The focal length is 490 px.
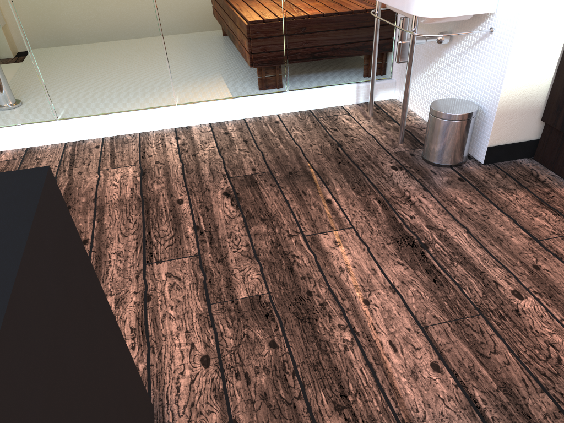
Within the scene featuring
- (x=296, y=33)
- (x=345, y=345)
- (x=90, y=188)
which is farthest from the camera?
(x=296, y=33)

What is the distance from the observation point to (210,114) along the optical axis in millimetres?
2981

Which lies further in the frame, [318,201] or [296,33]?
[296,33]

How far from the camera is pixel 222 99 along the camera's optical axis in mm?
2989

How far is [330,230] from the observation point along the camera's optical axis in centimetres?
201

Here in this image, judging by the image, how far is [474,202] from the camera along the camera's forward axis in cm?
213

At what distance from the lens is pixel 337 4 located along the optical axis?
2.81m

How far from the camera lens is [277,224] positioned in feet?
6.75

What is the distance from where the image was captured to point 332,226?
2034 mm

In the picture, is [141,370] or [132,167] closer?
[141,370]

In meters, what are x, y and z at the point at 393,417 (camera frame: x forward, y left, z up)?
(1.31, -0.30, -0.50)

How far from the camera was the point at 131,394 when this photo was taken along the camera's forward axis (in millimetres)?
1111

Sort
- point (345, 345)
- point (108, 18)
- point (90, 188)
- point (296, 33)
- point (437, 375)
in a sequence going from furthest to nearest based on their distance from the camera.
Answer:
point (296, 33) > point (108, 18) > point (90, 188) > point (345, 345) > point (437, 375)

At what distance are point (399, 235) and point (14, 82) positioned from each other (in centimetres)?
219

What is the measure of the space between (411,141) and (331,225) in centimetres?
93

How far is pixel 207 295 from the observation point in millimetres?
1723

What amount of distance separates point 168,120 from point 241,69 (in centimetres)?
53

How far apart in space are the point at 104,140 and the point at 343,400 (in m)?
2.19

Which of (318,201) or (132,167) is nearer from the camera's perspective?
(318,201)

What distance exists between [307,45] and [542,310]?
6.61ft

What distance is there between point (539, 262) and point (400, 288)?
0.54 meters

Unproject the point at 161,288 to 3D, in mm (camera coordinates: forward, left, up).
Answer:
(1764, 435, -207)

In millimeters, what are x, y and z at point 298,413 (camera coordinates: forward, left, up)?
(1337, -45, -500)
